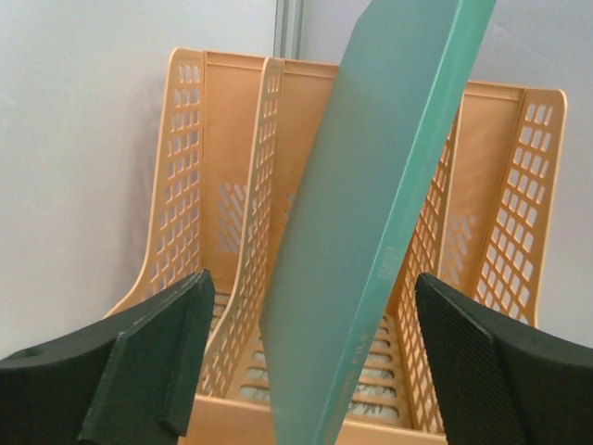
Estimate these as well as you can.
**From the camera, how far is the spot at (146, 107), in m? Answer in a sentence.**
The z-distance from the camera to the spot at (146, 107) is 0.401 m.

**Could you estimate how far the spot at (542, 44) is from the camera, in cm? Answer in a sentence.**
From where the picture was taken, the spot at (542, 44) is about 38.3 cm away.

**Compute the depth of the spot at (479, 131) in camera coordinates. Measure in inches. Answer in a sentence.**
Measured from the camera, the spot at (479, 131) is 15.4 in away.

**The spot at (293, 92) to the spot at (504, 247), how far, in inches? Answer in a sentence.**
The spot at (504, 247) lies at a distance from the spot at (293, 92) of about 10.3 in.

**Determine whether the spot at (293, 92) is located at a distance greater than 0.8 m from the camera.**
No.

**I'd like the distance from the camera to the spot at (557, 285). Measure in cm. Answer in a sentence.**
The spot at (557, 285) lies at roughly 42.0 cm from the camera.

